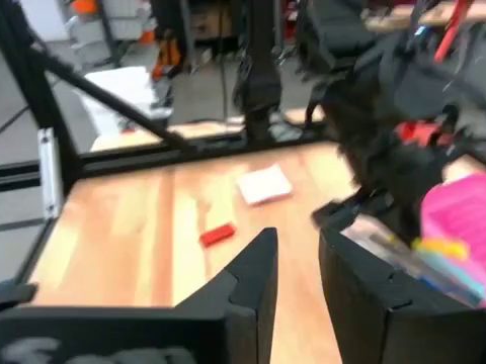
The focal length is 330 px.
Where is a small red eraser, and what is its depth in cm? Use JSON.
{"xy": [218, 234], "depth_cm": 46.0}
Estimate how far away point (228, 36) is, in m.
3.88
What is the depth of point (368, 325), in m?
0.07
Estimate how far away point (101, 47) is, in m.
2.21
